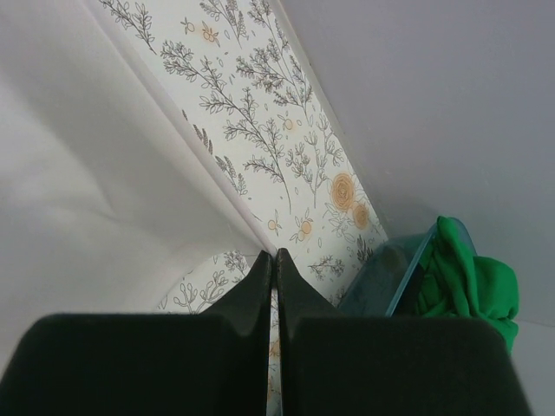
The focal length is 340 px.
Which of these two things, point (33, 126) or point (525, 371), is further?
point (525, 371)

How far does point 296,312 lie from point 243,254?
0.188 m

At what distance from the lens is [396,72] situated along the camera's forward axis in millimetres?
307

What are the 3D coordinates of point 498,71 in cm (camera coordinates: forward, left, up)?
(26.3, -17.2, 11.0)

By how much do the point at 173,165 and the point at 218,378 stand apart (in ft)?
0.632

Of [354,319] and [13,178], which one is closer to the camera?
[354,319]

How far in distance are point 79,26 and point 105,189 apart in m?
0.089

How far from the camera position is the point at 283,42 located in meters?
0.294

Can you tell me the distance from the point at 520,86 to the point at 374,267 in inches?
7.83

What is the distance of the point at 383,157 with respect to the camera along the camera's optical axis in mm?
381

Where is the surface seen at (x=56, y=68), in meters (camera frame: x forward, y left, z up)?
(0.175, 0.115, 0.075)

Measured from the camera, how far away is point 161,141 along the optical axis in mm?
208

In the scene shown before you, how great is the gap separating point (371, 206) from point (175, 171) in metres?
0.245

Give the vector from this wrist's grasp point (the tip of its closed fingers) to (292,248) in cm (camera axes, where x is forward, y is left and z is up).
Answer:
(15.3, -1.4, -1.3)

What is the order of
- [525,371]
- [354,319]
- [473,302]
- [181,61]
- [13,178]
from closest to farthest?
[354,319] → [13,178] → [181,61] → [473,302] → [525,371]

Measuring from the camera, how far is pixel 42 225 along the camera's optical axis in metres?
0.175

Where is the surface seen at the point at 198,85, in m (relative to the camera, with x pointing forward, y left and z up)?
(0.238, 0.056, 0.089)

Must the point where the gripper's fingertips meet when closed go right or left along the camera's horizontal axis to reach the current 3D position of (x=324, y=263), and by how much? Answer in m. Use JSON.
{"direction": "right", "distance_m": 0.047}

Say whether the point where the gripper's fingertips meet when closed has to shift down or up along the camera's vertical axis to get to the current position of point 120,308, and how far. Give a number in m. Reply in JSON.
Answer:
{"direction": "down", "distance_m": 0.038}

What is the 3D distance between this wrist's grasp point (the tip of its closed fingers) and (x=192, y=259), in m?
0.104

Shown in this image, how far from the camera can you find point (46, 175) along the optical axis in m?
0.176

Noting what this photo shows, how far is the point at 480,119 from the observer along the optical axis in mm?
296

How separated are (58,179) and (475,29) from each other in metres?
0.300

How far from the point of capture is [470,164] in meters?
0.332

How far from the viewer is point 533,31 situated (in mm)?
236

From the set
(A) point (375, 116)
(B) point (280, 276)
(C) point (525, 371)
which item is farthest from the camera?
(C) point (525, 371)

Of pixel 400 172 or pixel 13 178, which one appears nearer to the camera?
pixel 13 178
